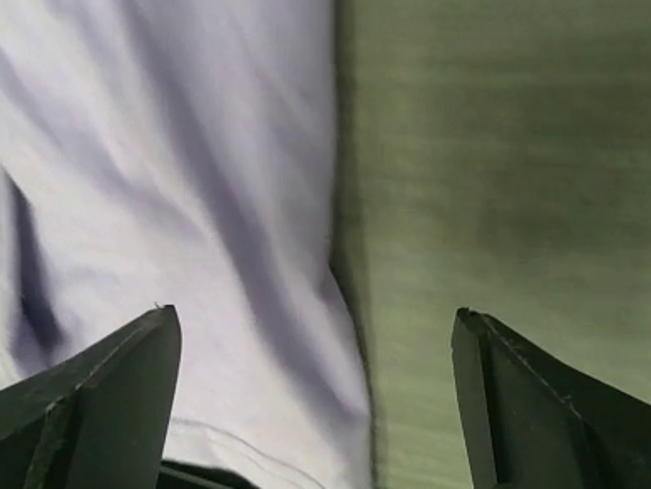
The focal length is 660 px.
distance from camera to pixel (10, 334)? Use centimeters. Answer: About 23.8cm
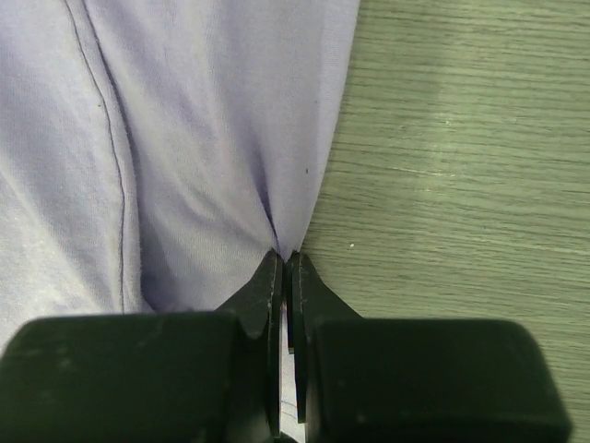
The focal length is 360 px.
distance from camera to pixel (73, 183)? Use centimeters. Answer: About 14.7cm
